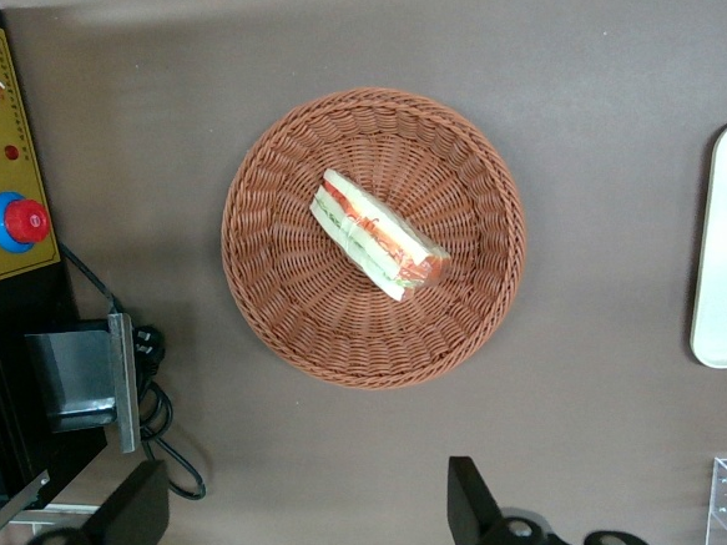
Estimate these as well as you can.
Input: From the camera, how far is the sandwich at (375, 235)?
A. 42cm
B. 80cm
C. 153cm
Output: A. 42cm
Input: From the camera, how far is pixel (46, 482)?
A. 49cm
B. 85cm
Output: A. 49cm
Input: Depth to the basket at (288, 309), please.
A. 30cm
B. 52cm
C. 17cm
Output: B. 52cm
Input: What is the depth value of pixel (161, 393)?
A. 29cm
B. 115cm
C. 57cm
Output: C. 57cm
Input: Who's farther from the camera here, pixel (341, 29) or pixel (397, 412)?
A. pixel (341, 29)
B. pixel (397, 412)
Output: B. pixel (397, 412)
